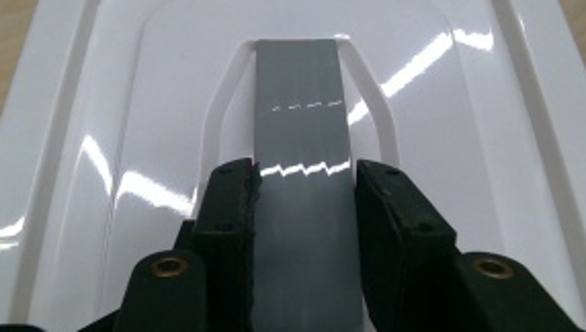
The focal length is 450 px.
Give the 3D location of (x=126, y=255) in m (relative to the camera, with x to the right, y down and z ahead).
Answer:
(-0.040, 0.021, 0.104)

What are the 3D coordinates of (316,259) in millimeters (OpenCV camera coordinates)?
(5, 19, 92)

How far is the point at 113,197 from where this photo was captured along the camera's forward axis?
0.370 ft

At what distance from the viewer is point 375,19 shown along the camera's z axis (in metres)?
0.148

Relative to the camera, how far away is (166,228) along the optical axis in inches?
4.21

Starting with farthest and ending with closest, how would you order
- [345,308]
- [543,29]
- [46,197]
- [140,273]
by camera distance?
1. [543,29]
2. [46,197]
3. [345,308]
4. [140,273]

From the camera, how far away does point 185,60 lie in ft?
0.454

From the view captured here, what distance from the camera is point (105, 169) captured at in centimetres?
11.8

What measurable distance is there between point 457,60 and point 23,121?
0.128 meters

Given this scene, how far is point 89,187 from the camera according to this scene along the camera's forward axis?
0.115 meters

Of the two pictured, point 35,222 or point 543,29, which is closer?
point 35,222

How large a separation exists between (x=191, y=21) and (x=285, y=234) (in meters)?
0.089

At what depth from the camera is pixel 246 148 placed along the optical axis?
11.8cm

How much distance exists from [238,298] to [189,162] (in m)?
0.052

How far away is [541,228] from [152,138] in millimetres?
102

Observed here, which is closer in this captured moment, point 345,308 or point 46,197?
point 345,308

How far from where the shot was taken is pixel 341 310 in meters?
0.088

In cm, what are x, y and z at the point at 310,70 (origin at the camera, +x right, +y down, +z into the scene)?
(0.5, -2.6, 12.2)

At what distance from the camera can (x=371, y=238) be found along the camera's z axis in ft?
0.286

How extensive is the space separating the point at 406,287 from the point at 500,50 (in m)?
0.099

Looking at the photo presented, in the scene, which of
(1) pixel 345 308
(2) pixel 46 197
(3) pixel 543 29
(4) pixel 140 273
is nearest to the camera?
(4) pixel 140 273

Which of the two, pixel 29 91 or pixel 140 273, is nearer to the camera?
pixel 140 273

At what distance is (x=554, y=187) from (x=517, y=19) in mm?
58
